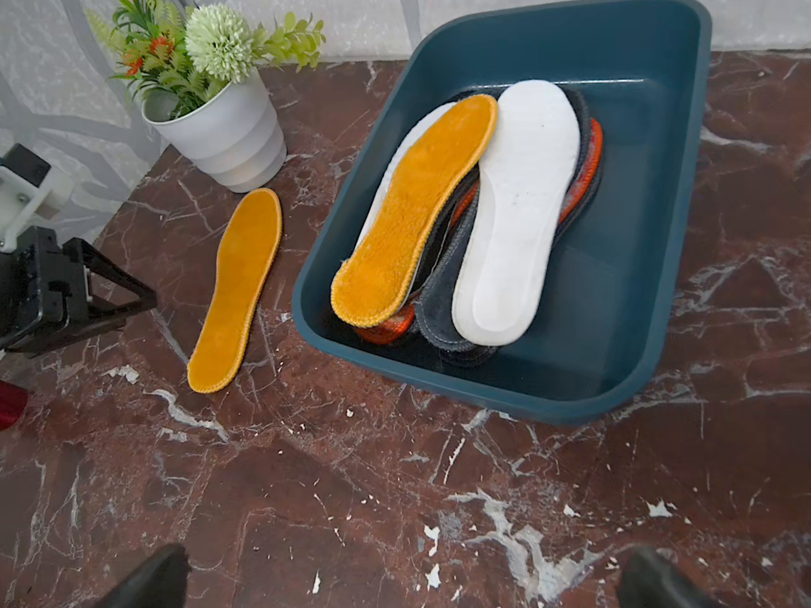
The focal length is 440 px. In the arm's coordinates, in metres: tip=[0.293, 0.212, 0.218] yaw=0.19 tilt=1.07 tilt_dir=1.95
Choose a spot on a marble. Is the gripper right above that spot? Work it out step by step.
Marble: pixel (408, 535)
Going straight down, the gripper lands at: (515, 599)
Offset right in the image ≈ -0.066 m
Offset up in the image ≈ 0.036 m
Image right, in the arm's axes = (cos(yaw), sin(yaw)) = (cos(0.19), sin(0.19)) = (0.982, 0.189)
Image up, in the arm's axes = (-sin(yaw), cos(yaw)) = (-0.189, 0.982)
Move = offset right · image right + offset up · image up = -0.066 · (0.982, 0.189) + 0.036 · (-0.189, 0.982) = (-0.072, 0.023) m
Target = tip + move = (0.293, 0.212) + (-0.072, 0.023) = (0.221, 0.235) m
Distance to move = √((-0.072)² + 0.023²) = 0.076 m
Lined up (within 0.02 m)? 0.076 ≥ 0.02, so no
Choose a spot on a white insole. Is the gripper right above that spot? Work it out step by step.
White insole: pixel (528, 158)
Going straight down, the gripper lands at: (515, 599)
Offset right in the image ≈ 0.056 m
Offset up in the image ≈ 0.279 m
Image right, in the arm's axes = (cos(yaw), sin(yaw)) = (cos(0.19), sin(0.19)) = (0.982, 0.189)
Image up, in the arm's axes = (-sin(yaw), cos(yaw)) = (-0.189, 0.982)
Move = offset right · image right + offset up · image up = 0.056 · (0.982, 0.189) + 0.279 · (-0.189, 0.982) = (0.002, 0.285) m
Target = tip + move = (0.293, 0.212) + (0.002, 0.285) = (0.295, 0.497) m
Distance to move = √(0.002² + 0.285²) = 0.285 m
Lined up (within 0.02 m)? 0.285 ≥ 0.02, so no
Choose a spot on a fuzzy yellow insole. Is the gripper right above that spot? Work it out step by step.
Fuzzy yellow insole: pixel (373, 276)
Going straight down, the gripper lands at: (515, 599)
Offset right in the image ≈ -0.070 m
Offset up in the image ≈ 0.192 m
Image right, in the arm's axes = (cos(yaw), sin(yaw)) = (cos(0.19), sin(0.19)) = (0.982, 0.189)
Image up, in the arm's axes = (-sin(yaw), cos(yaw)) = (-0.189, 0.982)
Move = offset right · image right + offset up · image up = -0.070 · (0.982, 0.189) + 0.192 · (-0.189, 0.982) = (-0.105, 0.175) m
Target = tip + move = (0.293, 0.212) + (-0.105, 0.175) = (0.188, 0.387) m
Distance to move = √((-0.105)² + 0.175²) = 0.204 m
Lined up (within 0.02 m)? 0.204 ≥ 0.02, so no
